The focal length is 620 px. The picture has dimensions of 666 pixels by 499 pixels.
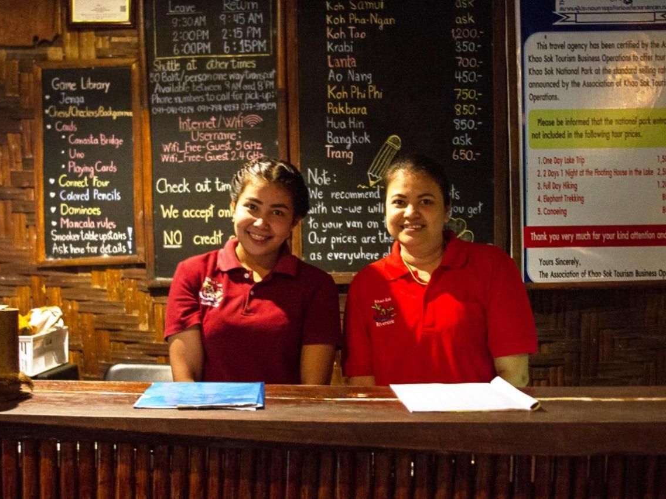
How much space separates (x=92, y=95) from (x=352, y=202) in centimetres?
153

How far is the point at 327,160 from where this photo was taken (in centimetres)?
334

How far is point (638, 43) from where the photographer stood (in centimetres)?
328

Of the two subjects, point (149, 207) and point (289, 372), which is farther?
point (149, 207)

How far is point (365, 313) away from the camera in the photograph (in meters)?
2.18

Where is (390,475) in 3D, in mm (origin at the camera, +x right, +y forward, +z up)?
(131, 1397, -508)

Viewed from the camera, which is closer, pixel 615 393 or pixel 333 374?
pixel 615 393

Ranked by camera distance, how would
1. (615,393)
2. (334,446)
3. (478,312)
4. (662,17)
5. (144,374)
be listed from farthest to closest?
1. (662,17)
2. (144,374)
3. (478,312)
4. (615,393)
5. (334,446)

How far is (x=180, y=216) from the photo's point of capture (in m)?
3.38

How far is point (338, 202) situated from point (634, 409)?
2.10 m

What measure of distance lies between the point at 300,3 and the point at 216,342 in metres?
2.06

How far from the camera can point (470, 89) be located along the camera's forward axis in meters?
3.32

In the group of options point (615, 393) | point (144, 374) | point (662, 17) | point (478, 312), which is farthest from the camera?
point (662, 17)

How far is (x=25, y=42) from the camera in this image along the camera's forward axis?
339 cm

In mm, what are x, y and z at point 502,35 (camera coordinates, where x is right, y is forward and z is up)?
(905, 3315, 1145)

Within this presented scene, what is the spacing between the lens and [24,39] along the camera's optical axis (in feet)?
11.1

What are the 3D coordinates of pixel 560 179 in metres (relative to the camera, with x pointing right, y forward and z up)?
(1.21, 3.29, 0.37)

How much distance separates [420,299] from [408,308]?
0.05m

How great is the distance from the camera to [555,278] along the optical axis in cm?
328

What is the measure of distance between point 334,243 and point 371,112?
2.39 ft

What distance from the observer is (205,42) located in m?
3.37

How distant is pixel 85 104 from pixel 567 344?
2911mm

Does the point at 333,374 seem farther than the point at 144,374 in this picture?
Yes
